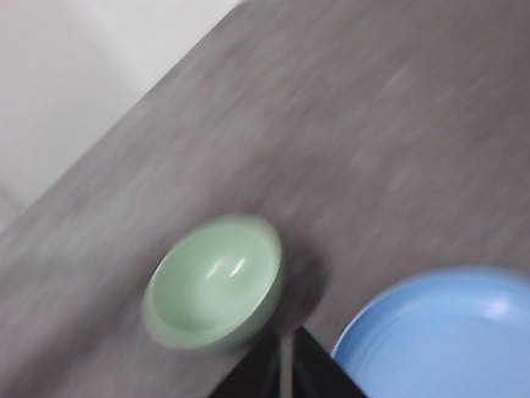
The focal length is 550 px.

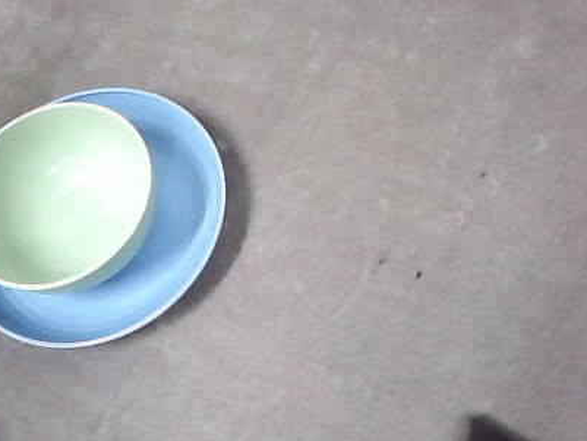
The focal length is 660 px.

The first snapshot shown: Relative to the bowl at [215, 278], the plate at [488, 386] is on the right in the image.
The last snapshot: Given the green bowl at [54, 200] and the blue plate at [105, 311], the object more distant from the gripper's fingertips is the green bowl.
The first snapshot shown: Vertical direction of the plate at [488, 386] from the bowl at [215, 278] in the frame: down
